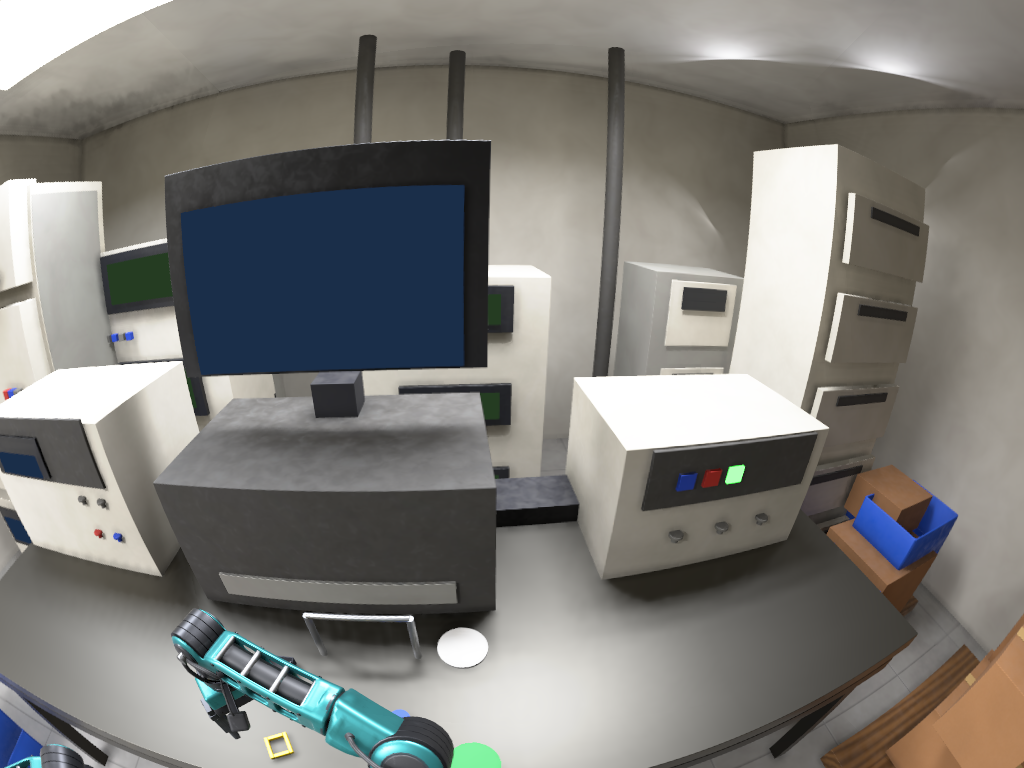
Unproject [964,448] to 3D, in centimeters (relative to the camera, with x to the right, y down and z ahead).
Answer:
(273.3, 39.0, 156.8)

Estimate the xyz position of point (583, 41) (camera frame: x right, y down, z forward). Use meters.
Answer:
(0.434, -2.078, 2.033)

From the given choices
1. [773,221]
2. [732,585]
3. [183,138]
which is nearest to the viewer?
[732,585]

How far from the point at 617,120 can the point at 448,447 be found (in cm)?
205.7

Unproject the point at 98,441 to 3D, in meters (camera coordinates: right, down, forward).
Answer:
(-1.106, 0.154, 0.777)

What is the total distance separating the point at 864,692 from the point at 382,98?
15.141 feet

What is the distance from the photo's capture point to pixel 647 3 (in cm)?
145.3

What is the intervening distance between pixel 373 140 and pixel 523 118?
3.572 feet

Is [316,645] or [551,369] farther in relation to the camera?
[551,369]

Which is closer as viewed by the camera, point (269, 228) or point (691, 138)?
point (269, 228)

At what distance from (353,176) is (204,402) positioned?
1693 millimetres

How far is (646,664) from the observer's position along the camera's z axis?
0.870m

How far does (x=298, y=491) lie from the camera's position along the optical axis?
838mm

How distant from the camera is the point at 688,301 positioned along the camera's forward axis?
6.875ft

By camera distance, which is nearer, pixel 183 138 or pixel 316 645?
pixel 316 645

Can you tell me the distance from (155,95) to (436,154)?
120.25 inches

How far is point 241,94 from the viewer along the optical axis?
231.0 centimetres

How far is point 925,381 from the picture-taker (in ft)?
6.230

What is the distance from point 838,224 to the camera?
4.444ft

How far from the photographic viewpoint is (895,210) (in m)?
1.285

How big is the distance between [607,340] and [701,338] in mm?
576

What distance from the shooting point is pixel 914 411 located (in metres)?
1.993

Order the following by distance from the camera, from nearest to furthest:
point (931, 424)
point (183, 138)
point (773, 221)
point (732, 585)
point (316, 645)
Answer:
1. point (316, 645)
2. point (732, 585)
3. point (773, 221)
4. point (931, 424)
5. point (183, 138)
